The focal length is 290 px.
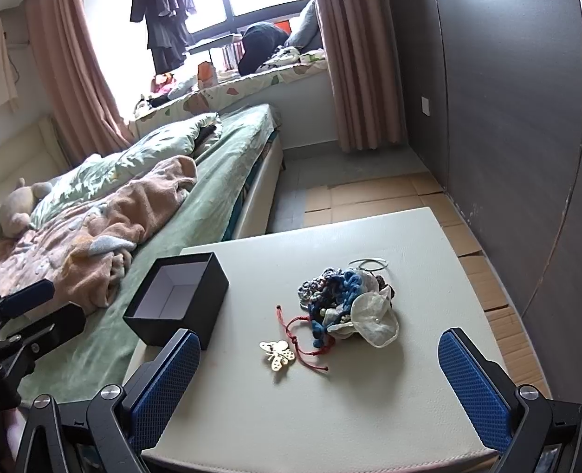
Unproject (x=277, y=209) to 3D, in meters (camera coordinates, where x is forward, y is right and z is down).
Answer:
(1.436, -0.067, -0.135)

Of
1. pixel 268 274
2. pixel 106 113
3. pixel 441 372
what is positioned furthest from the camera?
pixel 106 113

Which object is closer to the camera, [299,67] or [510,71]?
[510,71]

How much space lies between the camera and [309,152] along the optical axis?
1.862m

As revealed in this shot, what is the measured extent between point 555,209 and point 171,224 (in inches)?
33.90

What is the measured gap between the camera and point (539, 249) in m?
0.506

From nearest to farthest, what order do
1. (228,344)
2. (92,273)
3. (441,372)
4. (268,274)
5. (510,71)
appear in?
(441,372) → (228,344) → (268,274) → (92,273) → (510,71)

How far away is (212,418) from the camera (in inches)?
9.27

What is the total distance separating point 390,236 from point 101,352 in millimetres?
466

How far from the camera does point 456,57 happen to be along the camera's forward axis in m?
0.730

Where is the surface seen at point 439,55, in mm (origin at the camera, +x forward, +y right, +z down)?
(859, 566, -736)

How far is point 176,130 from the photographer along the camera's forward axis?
100.5 centimetres

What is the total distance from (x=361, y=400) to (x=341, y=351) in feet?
0.195

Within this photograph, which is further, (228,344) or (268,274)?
(268,274)

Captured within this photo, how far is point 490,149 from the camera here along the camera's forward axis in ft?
2.272

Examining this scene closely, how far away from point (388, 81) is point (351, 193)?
735 mm

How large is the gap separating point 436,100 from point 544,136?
0.724m

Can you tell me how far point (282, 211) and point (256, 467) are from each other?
1.271m

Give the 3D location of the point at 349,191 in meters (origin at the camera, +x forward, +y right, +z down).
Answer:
(1.410, 0.291, -0.231)

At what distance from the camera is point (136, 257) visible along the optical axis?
1.731 ft

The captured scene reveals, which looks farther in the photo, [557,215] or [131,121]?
[131,121]

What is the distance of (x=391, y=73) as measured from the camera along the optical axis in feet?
4.557

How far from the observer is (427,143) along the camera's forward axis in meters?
1.322
